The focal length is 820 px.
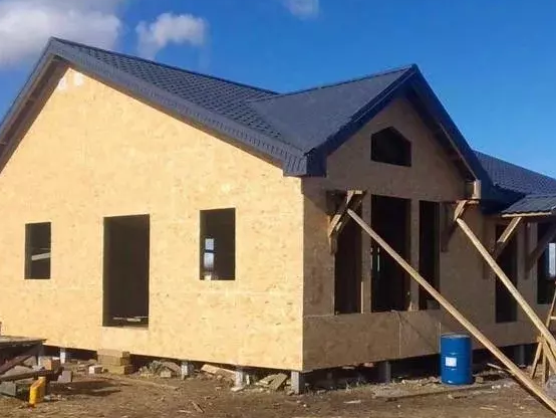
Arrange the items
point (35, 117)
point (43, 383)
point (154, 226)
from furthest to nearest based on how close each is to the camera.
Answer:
point (35, 117) > point (154, 226) > point (43, 383)

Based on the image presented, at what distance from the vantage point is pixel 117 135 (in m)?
15.6

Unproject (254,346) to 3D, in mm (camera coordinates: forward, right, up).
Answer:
(12888, -367, -2148)

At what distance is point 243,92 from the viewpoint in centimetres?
1646

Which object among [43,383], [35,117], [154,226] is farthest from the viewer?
[35,117]

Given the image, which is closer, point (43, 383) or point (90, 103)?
point (43, 383)

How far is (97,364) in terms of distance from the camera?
1562 cm

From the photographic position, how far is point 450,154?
50.1 feet

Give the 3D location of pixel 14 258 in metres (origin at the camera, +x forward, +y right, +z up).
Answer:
(18.15, -5.63, -1.08)

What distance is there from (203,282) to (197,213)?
3.82 ft

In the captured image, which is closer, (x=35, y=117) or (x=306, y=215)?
(x=306, y=215)

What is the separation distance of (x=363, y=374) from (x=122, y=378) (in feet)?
13.7

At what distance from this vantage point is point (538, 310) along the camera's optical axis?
57.3 ft

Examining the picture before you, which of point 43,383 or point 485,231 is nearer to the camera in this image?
point 43,383

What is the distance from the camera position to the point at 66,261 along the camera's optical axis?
16.7 meters

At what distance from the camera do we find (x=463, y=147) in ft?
49.0

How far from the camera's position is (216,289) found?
13.5 meters

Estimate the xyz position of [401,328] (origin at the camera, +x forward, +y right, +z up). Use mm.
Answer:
(13891, 2118, -2032)

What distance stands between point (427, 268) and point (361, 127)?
3465 millimetres

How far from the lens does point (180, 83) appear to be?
15.2 m

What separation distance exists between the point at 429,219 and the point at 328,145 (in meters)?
3.80

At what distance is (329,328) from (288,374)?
105cm

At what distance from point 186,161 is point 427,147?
4.35m
